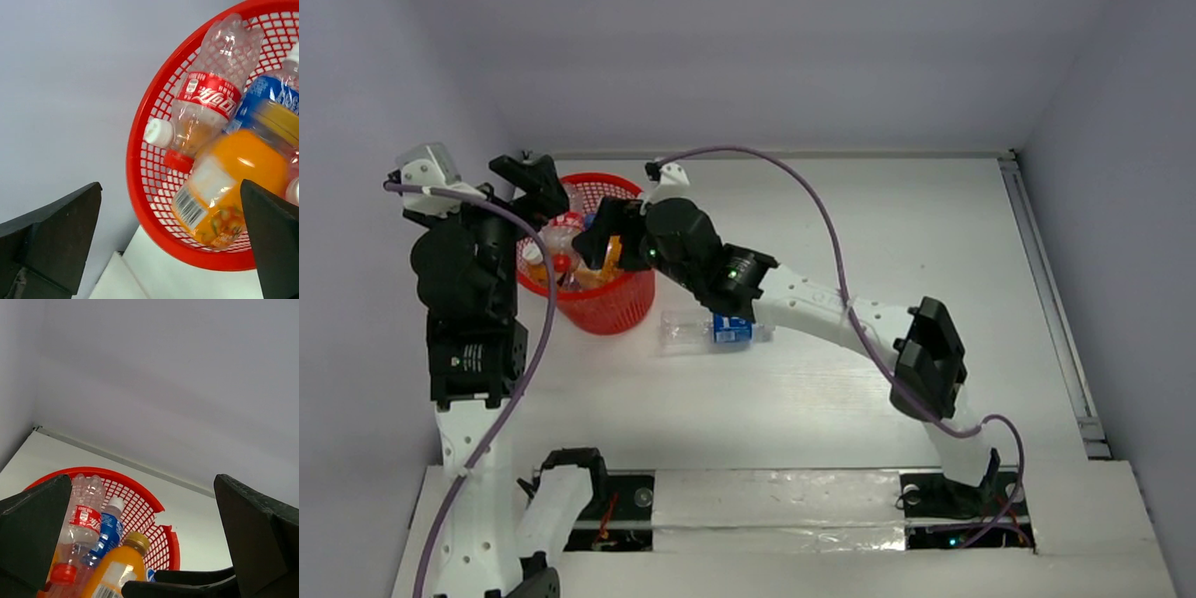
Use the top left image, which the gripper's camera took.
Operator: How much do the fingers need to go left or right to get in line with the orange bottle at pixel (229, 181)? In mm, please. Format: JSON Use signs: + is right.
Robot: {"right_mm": 41}
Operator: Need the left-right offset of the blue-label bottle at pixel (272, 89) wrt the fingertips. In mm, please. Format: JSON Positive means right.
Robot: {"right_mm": 85}
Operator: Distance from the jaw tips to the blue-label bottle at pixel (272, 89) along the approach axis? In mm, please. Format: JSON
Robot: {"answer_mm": 101}
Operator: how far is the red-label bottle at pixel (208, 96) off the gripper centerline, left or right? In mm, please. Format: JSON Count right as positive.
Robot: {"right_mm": 32}
